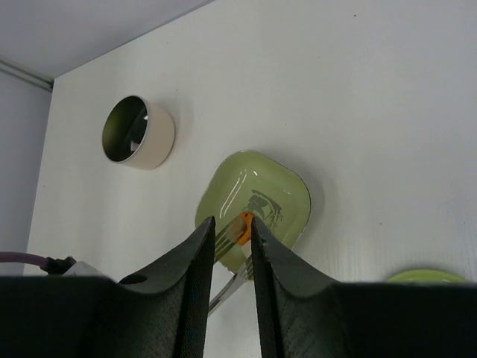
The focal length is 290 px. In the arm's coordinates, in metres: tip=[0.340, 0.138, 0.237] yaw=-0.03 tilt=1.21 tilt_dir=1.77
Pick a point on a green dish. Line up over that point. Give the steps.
Green dish: at (290, 198)
Spot straight below the gripper: (334, 245)
Gap right in the image ≈ -0.045 m
Gap up in the image ≈ 0.057 m
Image right, in the arm's axes = (cos(yaw), sin(yaw)) = (cos(-0.03), sin(-0.03)) = (1.000, -0.030)
Image up, in the arm's axes = (-sin(yaw), cos(yaw)) = (0.030, 1.000)
Move = gap right * image right + gap up * image up = -0.045 * (1.000, -0.030) + 0.057 * (0.030, 1.000) = (-0.043, 0.058) m
Goal = tip + move = (0.340, 0.138) + (-0.043, 0.058) = (0.297, 0.196) m
Distance to move = sqrt((-0.043)^2 + 0.058^2) = 0.072 m
Lined up to begin with (within 0.02 m)? 0.072 >= 0.02, so no
